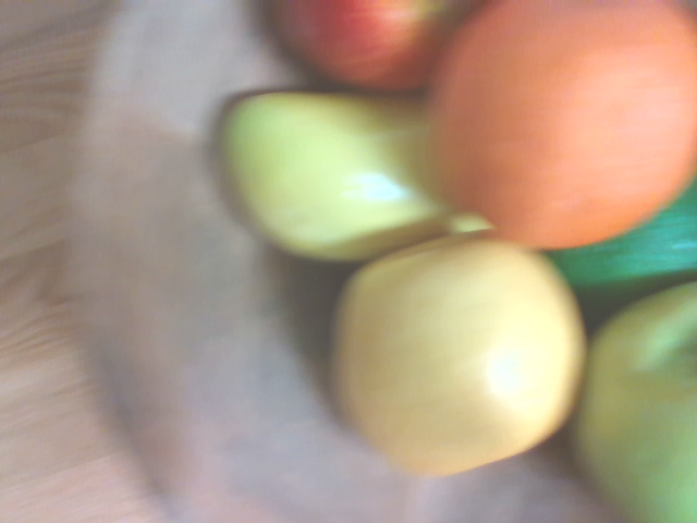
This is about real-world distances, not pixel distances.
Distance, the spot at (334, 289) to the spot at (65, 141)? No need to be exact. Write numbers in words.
Eleven centimetres.
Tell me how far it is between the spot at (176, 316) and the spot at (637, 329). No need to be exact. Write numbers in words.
Fifteen centimetres.
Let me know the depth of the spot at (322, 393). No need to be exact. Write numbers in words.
Twenty-four centimetres.
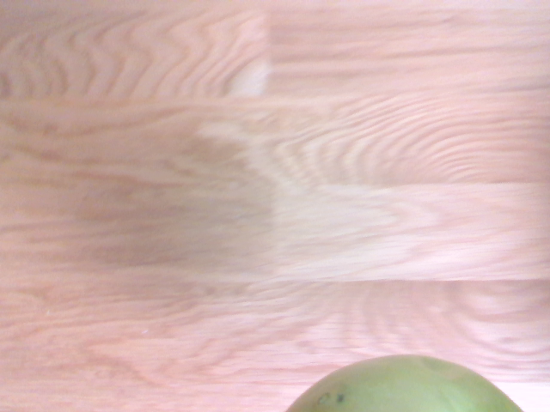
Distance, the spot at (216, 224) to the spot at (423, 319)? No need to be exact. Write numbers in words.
Eleven centimetres.
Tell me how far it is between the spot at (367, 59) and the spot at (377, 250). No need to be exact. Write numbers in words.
Ten centimetres.
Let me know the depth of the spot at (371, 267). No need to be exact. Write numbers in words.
Twenty-six centimetres.
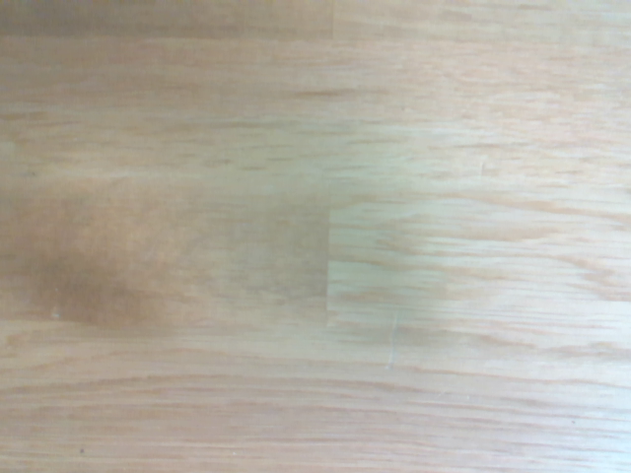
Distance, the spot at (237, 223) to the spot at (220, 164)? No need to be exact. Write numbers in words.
Two centimetres.
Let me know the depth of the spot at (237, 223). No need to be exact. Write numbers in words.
Twenty centimetres.
